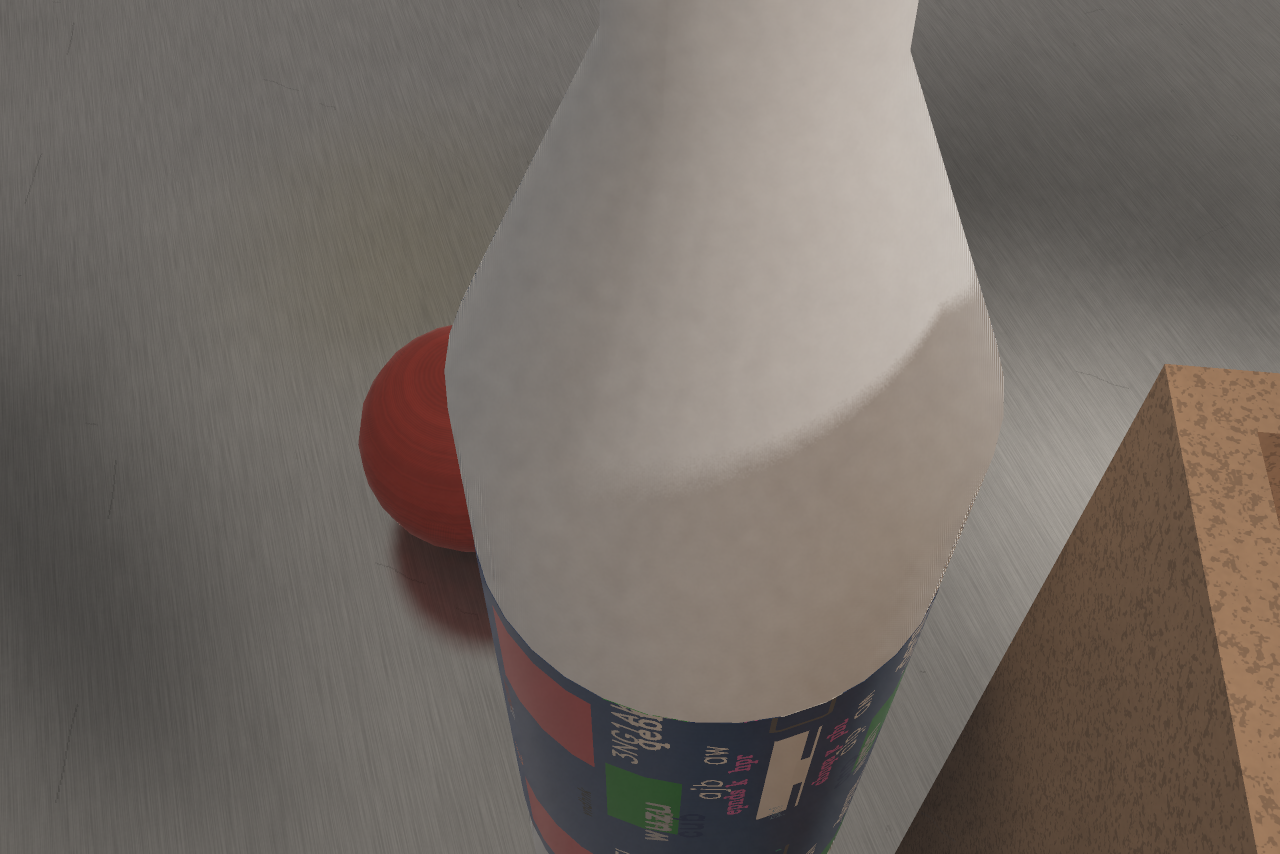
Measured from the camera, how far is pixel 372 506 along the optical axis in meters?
0.374

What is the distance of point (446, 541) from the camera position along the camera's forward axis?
13.27 inches

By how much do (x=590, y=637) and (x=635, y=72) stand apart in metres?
0.077

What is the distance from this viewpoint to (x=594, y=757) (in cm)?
19.8

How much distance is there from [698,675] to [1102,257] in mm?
329

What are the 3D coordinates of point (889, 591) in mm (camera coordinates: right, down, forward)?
(32, 21, 156)

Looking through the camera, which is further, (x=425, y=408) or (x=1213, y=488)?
(x=425, y=408)

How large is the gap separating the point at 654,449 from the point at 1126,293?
0.338 m

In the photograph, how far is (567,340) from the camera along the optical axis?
0.137 meters

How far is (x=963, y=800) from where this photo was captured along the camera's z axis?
0.641 feet

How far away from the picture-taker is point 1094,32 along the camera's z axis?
1.687 feet

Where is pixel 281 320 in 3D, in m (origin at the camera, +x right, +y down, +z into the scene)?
(-0.121, -0.036, 0.418)

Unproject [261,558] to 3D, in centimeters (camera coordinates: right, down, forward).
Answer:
(-11.1, 3.9, 36.3)

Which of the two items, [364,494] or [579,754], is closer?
[579,754]

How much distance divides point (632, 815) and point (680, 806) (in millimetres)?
13

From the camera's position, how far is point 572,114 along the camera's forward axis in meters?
0.132

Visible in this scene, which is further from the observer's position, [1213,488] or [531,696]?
[531,696]

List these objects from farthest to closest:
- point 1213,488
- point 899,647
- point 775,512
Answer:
point 899,647
point 775,512
point 1213,488

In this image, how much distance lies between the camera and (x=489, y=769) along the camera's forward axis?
1.069ft

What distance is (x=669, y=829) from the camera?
21.4 centimetres

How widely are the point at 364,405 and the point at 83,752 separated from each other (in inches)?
4.64

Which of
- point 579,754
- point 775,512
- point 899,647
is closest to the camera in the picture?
point 775,512

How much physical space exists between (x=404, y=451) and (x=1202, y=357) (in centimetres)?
26.5
